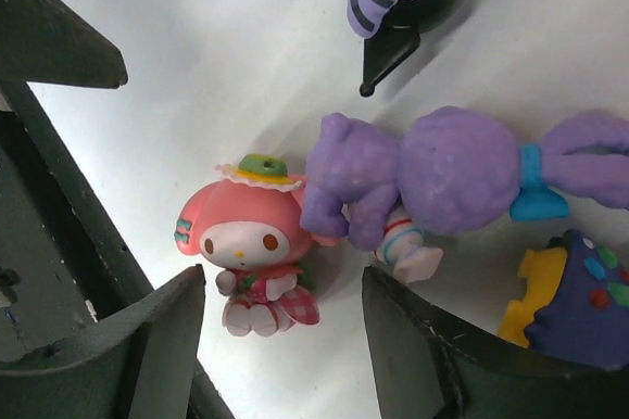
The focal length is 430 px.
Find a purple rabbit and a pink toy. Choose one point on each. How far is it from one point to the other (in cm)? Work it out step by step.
Purple rabbit: at (458, 169), depth: about 10.3 cm
Pink toy: at (239, 223), depth: about 13.1 cm
Offset across the image: about 5.8 cm
Depth offset = 13.1 - 10.3 = 2.8 cm
Straight-line distance = sqrt(offset across the image^2 + depth offset^2) = sqrt(5.8^2 + 2.8^2) = 6.4 cm
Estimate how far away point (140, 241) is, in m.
0.204
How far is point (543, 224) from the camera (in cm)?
12.5
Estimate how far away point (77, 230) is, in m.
0.243
